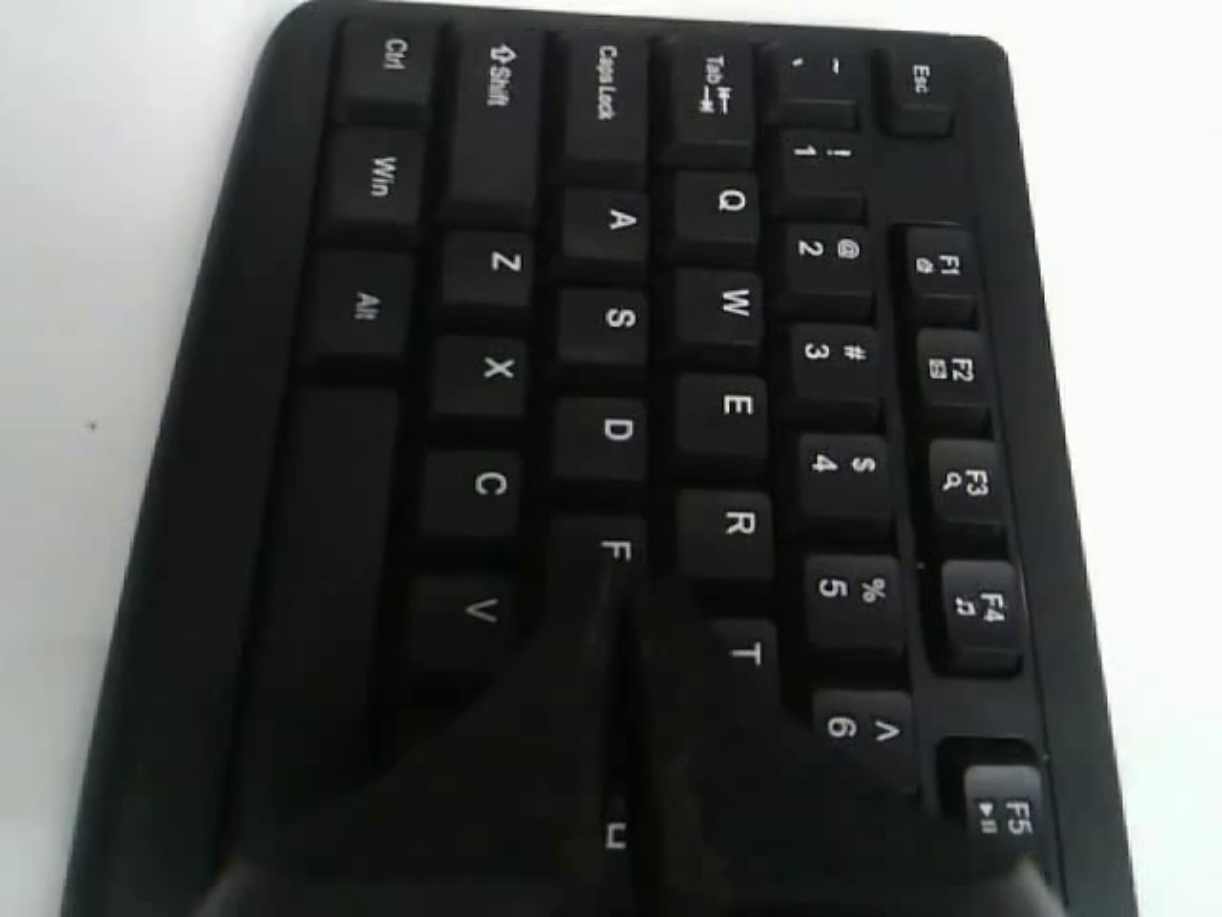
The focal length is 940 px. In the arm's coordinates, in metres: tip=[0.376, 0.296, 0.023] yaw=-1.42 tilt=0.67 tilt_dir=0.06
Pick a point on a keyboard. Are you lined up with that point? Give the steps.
Keyboard: pixel (499, 287)
Going straight down, the gripper lands at: (611, 687)
Error right in the image ≈ -0.019 m
Error up in the image ≈ 0.062 m
Image right, in the arm's axes = (cos(yaw), sin(yaw)) = (cos(-1.42), sin(-1.42)) = (0.150, -0.989)
Image up, in the arm's axes = (-sin(yaw), cos(yaw)) = (0.989, 0.150)
Move = error right * image right + error up * image up = -0.019 * (0.150, -0.989) + 0.062 * (0.989, 0.150) = (0.058, 0.028) m
Target = tip + move = (0.376, 0.296) + (0.058, 0.028) = (0.434, 0.324) m
Length of the move = sqrt(0.058^2 + 0.028^2) = 0.064 m
Lined up (within 0.02 m)? 0.064 >= 0.02, so no
